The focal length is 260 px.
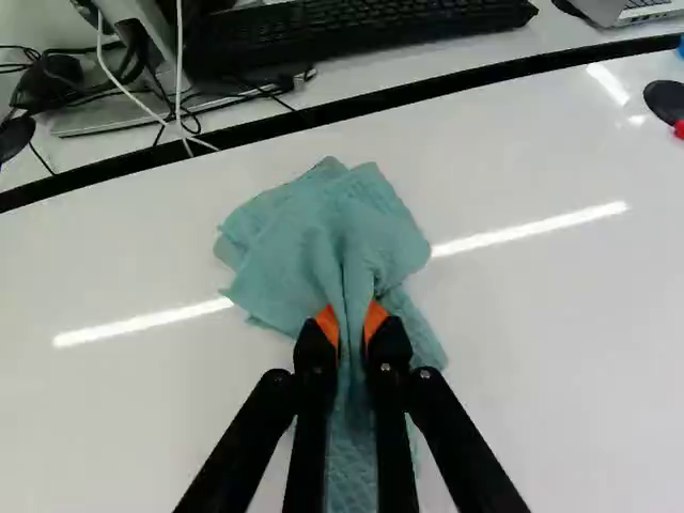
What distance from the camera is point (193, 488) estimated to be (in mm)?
80

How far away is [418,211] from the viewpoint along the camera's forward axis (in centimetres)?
24.4

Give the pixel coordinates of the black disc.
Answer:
(665,98)

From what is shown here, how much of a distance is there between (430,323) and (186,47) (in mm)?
414

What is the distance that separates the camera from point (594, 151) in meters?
0.257

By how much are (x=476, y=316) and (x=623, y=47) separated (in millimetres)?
437

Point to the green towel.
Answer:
(305, 241)

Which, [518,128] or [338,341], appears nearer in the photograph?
[338,341]

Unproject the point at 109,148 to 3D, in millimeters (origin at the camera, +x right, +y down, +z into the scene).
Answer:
(-289, -141, 296)

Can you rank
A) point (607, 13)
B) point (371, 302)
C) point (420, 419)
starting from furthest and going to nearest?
point (607, 13) → point (371, 302) → point (420, 419)

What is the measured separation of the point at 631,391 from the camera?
17.7 cm

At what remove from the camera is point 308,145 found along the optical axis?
284 millimetres

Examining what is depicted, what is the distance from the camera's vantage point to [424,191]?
0.825ft

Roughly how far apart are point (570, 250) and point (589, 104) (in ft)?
0.655

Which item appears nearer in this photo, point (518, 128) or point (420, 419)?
point (420, 419)

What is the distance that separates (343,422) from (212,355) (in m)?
0.128

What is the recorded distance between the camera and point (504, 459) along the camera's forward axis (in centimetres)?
16.7

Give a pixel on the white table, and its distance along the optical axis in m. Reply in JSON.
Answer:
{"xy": [119, 258], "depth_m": 0.245}

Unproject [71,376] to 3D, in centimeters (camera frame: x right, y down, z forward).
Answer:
(-23.5, 9.3, 20.5)

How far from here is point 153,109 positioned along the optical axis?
0.299m
